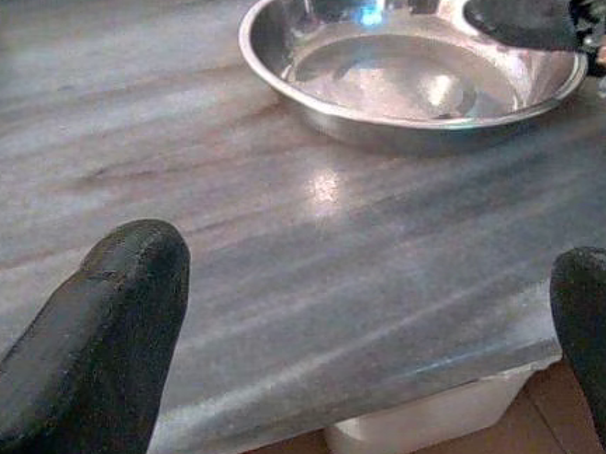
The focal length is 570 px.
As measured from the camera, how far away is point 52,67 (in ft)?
0.93

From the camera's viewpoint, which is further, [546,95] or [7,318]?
[546,95]

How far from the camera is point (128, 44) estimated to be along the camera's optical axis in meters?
0.30

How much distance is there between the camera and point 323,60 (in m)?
0.28

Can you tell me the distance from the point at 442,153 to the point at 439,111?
0.115 feet

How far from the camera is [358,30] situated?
0.996ft

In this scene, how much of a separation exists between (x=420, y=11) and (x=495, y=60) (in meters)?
0.05

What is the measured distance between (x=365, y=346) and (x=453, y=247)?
0.168 feet

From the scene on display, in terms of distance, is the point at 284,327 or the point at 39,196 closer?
the point at 284,327

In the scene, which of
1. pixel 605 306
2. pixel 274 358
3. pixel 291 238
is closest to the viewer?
pixel 605 306

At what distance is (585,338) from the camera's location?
0.09 m

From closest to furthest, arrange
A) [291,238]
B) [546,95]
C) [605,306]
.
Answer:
[605,306]
[291,238]
[546,95]

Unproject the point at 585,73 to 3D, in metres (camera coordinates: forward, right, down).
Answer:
(0.232, 0.119, -0.064)

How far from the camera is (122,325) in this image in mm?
73

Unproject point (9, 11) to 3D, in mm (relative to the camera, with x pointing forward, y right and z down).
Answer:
(329, -166, -122)

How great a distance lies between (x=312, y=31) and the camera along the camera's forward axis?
11.67 inches

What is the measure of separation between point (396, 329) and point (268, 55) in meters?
0.15

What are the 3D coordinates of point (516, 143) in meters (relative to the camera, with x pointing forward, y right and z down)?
(0.234, 0.090, -0.035)

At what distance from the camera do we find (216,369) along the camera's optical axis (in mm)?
161

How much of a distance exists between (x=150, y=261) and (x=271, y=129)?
0.545ft

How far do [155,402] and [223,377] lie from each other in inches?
2.86

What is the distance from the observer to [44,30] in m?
0.31

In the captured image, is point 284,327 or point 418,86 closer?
point 284,327
